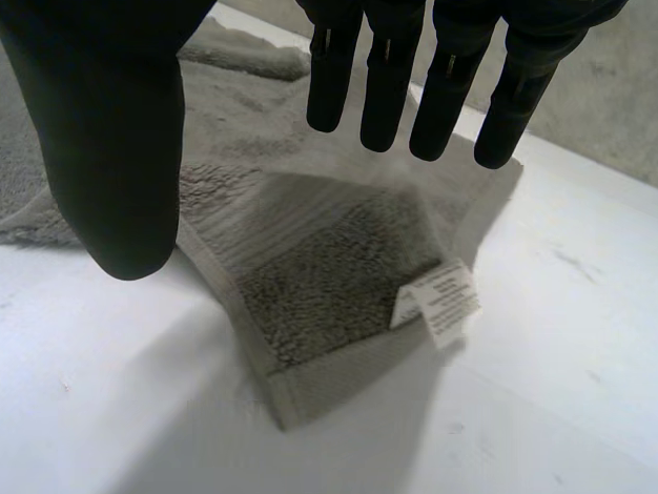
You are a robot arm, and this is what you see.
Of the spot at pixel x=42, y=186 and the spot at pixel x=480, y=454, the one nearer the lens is the spot at pixel x=480, y=454.
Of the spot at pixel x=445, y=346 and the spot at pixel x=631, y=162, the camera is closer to the spot at pixel x=445, y=346.
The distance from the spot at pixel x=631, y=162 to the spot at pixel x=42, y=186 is 69 centimeters.
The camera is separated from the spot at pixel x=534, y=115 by 61 centimeters.
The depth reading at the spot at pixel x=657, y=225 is 43 centimeters.
